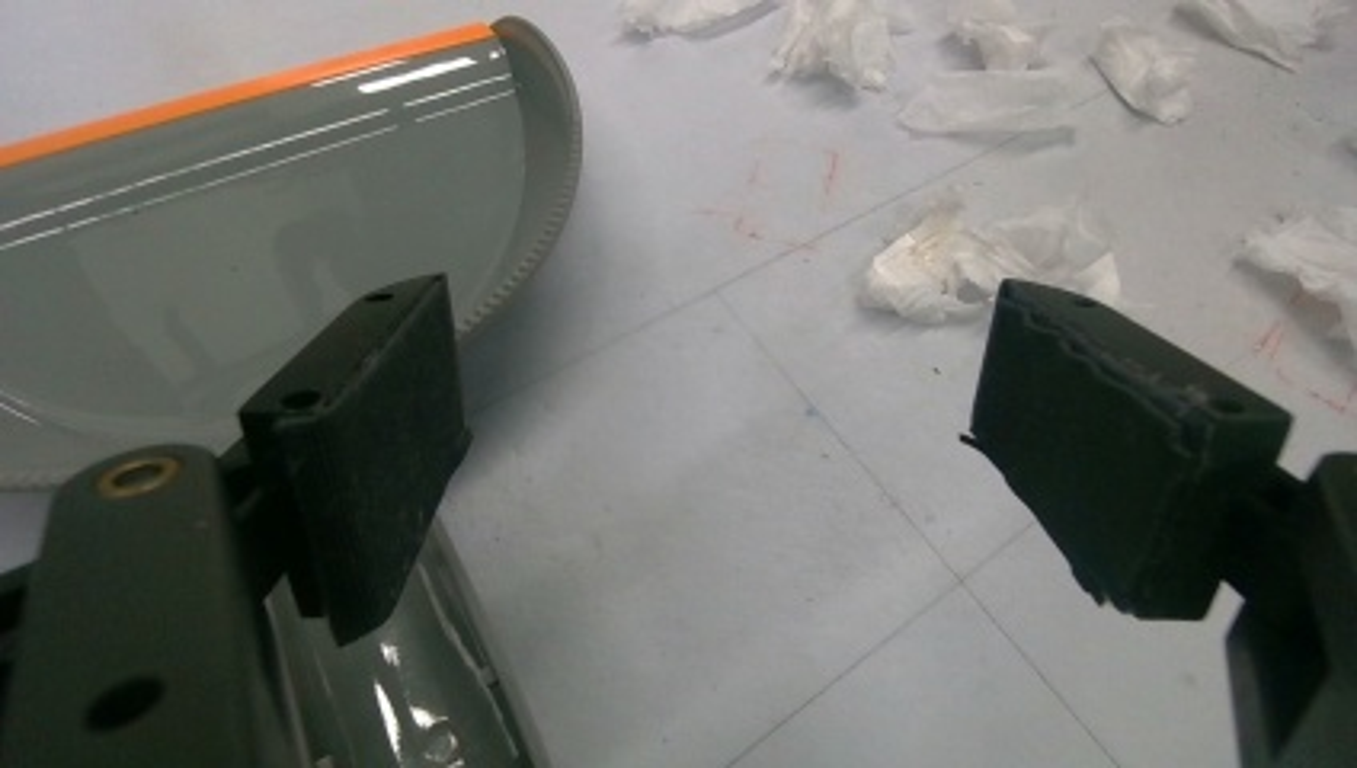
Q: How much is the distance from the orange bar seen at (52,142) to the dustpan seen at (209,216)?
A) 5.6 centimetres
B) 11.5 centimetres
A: A)
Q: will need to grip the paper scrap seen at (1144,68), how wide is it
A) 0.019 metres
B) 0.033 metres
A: B)
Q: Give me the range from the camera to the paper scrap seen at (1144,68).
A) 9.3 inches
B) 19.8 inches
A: A)
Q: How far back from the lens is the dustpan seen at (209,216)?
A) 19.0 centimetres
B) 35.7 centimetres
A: A)
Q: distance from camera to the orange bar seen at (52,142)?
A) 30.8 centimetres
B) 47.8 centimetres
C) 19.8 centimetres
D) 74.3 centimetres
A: C)
